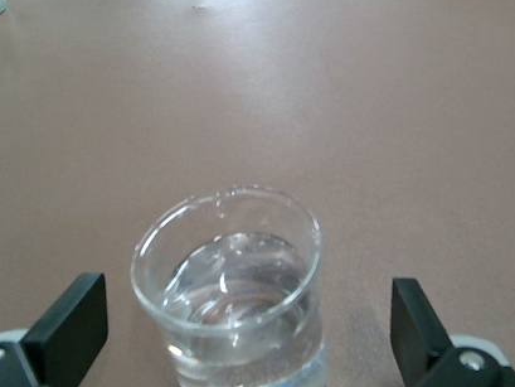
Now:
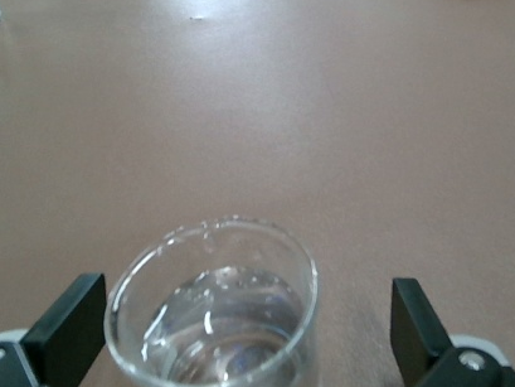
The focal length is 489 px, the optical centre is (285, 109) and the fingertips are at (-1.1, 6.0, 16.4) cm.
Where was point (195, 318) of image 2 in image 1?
[211, 279]
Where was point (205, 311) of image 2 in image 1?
[220, 274]
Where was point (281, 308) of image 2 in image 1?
[287, 272]
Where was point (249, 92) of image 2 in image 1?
[252, 78]
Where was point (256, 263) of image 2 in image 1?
[264, 227]
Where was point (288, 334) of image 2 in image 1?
[293, 291]
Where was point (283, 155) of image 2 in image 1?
[286, 137]
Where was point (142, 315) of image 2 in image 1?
[164, 272]
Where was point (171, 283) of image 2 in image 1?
[189, 244]
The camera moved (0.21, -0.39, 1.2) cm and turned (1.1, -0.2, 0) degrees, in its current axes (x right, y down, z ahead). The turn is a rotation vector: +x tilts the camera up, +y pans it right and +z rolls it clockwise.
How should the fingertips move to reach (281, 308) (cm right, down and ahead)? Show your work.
Match in image 1: (287, 272)
Lens distortion: small
Corrected for the turn = (287, 272) rotated by (-1.1, 0.2, 0) degrees = (289, 283)
Shift in y = 283 − 308 = -25 px
Pixels from centre = 283 − 109 = 174 px
Depth = (focal length × move down − pixels from centre × move ahead) / shift = (489 × (-0.39) − 174 × 1.2) / (-25) = (-190.71 − 208.8) / (-25) = -399.51 / (-25) = 16.0 cm
Right of the camera = (x − centre x) × depth / focal length = (281 − 285) × 16.0 / 489 = -0.1 cm
Down from the camera = (y − centre y) × depth / focal length = (308 − 109) × 16.0 / 489 = 6.5 cm
Offset = (right, down, depth) − fingertips = (-0.1, 6.5, 16.0) − (-1.1, 6.0, 16.4) = (1.0, 0.5, -0.4) cm
Would closing now pinch that exact spot? yes
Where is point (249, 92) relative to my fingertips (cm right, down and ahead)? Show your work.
Match in image 1: (252, 78)
Lens distortion: small
Corrected for the turn = (252, 78) rotated by (-1.1, 0.2, 0) degrees = (254, 87)
Shift in x = 254 − 249 = 5 px, too small to triangulate
Depth ≈ 31.7 cm
Right of the camera = (x − centre x) × depth / focal length = (249 − 285) × 31.7 / 489 = -2.3 cm
Down from the camera = (y − centre y) × depth / focal length = (92 − 109) × 31.7 / 489 = -1.1 cm
Offset = (right, down, depth) − fingertips = (-2.3, -1.1, 31.7) − (-1.1, 6.0, 16.4) = (-1.2, -7.1, 15.3) cm
Would closing now pinch that exact spot? no
